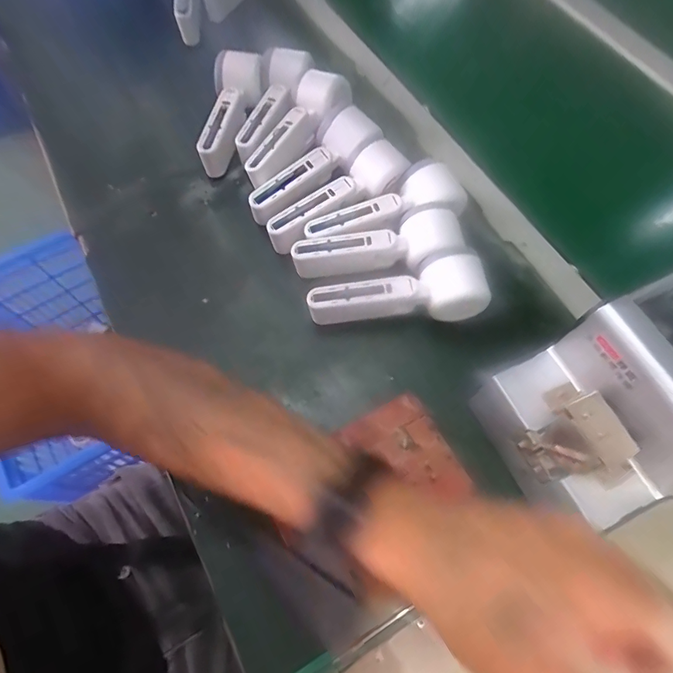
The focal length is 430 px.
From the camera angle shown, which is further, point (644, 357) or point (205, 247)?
point (205, 247)

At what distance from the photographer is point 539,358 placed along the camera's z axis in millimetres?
336

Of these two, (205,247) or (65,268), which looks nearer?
(205,247)

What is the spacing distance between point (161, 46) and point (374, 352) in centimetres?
45.1

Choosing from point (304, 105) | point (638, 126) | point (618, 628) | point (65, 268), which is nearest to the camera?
point (618, 628)

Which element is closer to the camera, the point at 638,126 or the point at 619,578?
the point at 619,578

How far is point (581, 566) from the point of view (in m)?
0.207

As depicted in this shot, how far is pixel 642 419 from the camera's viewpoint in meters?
0.289

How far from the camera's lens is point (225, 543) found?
34.8cm

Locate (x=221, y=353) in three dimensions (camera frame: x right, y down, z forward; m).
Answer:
(-0.119, 0.017, 0.448)

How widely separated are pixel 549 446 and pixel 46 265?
2.946 ft

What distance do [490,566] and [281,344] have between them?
278 millimetres

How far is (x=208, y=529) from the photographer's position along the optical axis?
0.354m

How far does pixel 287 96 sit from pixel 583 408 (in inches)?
16.78

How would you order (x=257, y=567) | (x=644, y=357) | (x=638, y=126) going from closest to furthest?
(x=644, y=357) → (x=257, y=567) → (x=638, y=126)

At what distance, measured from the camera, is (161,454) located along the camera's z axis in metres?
0.268

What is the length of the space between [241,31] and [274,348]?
1.591ft

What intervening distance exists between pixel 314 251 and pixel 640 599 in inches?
13.34

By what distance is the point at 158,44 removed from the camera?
0.510 metres

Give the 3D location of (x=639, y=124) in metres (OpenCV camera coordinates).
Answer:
(0.448, -0.312, 0.637)

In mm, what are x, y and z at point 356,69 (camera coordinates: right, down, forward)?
(25, -326, 527)

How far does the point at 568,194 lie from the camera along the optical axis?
70.3 cm

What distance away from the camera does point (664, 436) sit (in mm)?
284
